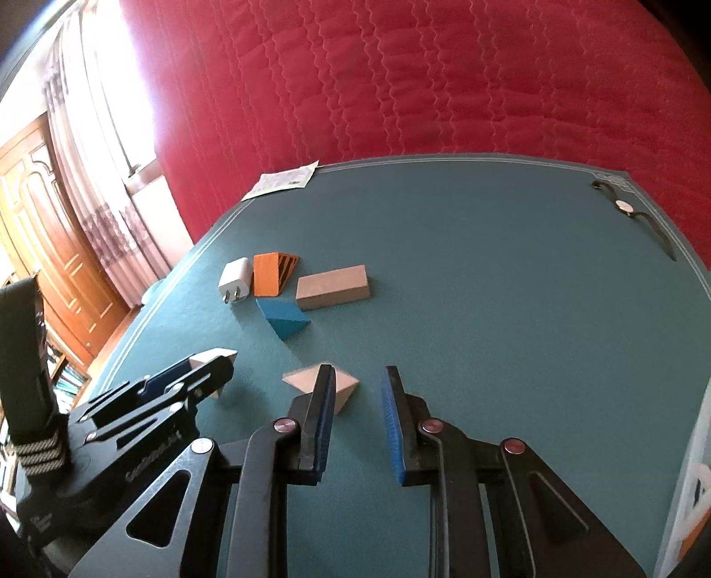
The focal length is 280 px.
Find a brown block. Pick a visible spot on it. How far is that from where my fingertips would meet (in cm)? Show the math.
Where the fingertips would meet: at (359, 379), depth ≈ 12.9 cm
Brown block: at (341, 286), depth ≈ 21.6 cm
Forward = object depth − fingertip depth = 21.6 − 12.9 = 8.7 cm
Right of the fingertips ≈ -1.3 cm
Down from the fingertips ≈ -5.0 cm
Distance = √(forward² + right² + down²) = √(8.7² + (-1.3)² + (-5.0)²) = 10.1 cm
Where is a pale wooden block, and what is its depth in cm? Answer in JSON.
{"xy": [302, 380], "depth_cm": 17.7}
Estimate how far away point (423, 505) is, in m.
0.109
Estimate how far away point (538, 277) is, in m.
0.191
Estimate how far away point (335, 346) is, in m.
0.194
